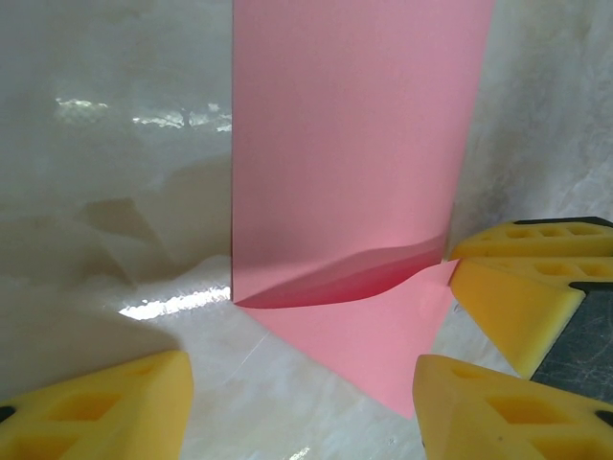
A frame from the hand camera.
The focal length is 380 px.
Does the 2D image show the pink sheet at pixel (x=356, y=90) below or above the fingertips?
above
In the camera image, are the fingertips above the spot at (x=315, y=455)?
yes
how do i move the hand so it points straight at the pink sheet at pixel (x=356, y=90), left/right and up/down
right 14 mm, up 62 mm
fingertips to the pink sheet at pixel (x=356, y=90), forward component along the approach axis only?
~40 mm
